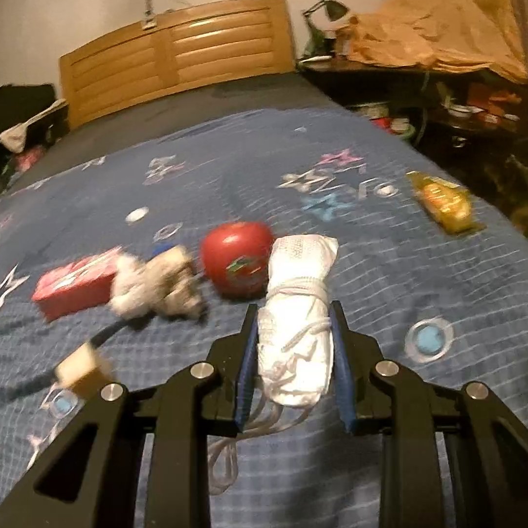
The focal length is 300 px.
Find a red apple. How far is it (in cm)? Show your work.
Pixel: (239, 257)
Opposite edges: (236, 221), (236, 299)
Span in pixels = 299 − 221 = 78 px
Real span ≈ 7.6 cm
Depth = focal length × real span / span in pixels = 300 × 7.6 / 78 = 29.2 cm
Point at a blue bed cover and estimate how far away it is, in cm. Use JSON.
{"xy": [463, 289], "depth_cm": 24.5}
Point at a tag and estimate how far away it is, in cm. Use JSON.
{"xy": [80, 366], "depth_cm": 19.0}
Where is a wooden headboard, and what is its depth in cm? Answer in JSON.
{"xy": [176, 50], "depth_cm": 142.2}
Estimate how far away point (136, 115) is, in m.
1.26
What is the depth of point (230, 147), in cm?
64.8
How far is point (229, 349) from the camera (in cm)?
8.9
